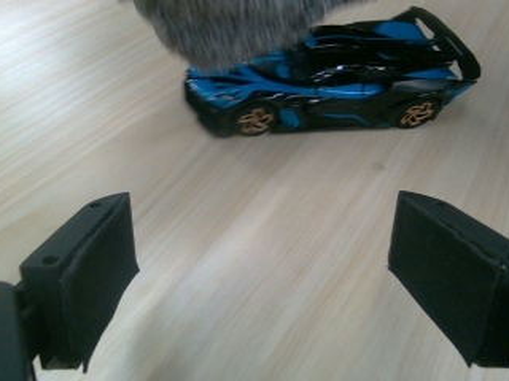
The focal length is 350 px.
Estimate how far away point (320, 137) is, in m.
0.185
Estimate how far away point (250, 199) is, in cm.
16.0
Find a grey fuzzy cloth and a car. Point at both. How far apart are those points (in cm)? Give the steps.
Grey fuzzy cloth: at (218, 32), depth ≈ 11.1 cm
Car: at (373, 75), depth ≈ 17.2 cm
Difference in the image plane ≈ 7.6 cm
Depth difference = 17.2 - 11.1 = 6.1 cm
Distance = √(difference in the image plane² + depth difference²) = √(7.6² + 6.1²) = 9.7 cm
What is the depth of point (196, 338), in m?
0.125
